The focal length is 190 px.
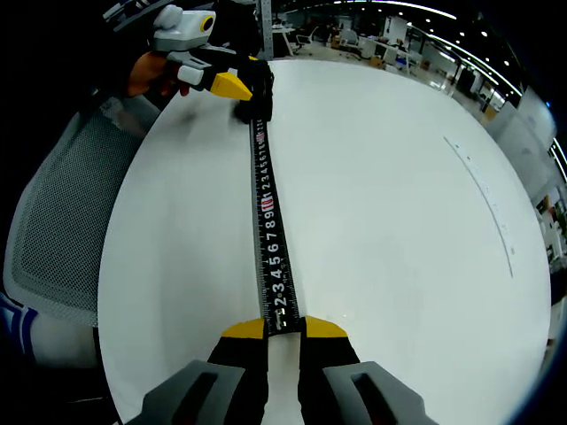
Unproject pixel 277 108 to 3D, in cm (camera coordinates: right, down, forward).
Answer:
(-1.1, -16.6, 23.0)

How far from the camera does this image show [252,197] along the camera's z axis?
0.535ft

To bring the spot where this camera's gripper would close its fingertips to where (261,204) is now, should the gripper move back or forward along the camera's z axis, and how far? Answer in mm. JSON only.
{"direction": "forward", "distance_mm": 26}

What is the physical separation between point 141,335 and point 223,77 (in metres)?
0.26

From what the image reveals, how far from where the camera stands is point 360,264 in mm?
139

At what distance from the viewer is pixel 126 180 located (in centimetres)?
18.9

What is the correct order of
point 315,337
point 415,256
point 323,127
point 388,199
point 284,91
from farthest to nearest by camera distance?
point 284,91 → point 323,127 → point 388,199 → point 415,256 → point 315,337

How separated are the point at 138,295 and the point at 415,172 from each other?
1.071 ft

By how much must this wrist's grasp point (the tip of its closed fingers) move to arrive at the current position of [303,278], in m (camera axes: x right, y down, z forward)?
(0.009, -0.022, 0.011)

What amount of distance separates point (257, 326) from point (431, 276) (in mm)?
154

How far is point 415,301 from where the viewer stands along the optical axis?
0.403 feet

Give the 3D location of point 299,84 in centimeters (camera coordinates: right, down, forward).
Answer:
(2.6, -25.3, 26.9)

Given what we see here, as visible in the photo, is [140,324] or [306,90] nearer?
[140,324]

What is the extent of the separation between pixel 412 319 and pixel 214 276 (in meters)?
0.17

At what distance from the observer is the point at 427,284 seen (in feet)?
0.42

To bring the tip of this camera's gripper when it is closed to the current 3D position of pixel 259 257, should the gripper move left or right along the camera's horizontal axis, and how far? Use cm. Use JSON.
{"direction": "left", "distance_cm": 2.3}

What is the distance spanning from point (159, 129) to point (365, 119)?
12.83 inches

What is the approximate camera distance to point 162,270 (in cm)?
13.9

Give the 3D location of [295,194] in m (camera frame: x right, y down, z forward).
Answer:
(0.009, -0.028, 0.167)

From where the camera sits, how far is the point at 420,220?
0.15m

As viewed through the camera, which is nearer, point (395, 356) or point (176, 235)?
point (395, 356)

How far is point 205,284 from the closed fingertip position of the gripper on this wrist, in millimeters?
70

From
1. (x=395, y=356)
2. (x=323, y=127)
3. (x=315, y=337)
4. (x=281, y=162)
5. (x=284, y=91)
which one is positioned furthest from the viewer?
(x=284, y=91)

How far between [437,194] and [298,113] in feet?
0.68

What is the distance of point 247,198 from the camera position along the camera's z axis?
16.6cm

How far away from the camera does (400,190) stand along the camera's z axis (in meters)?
0.17
